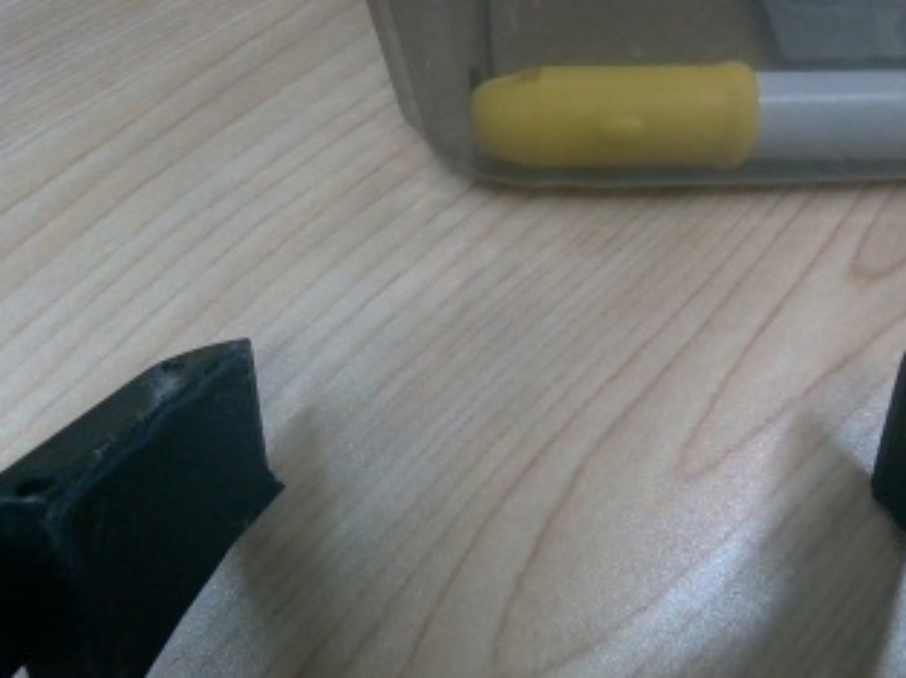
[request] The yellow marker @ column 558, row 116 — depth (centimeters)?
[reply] 10.3
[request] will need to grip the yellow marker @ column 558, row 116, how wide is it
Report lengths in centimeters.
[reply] 1.6
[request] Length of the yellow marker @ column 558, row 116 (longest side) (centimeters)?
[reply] 4.7
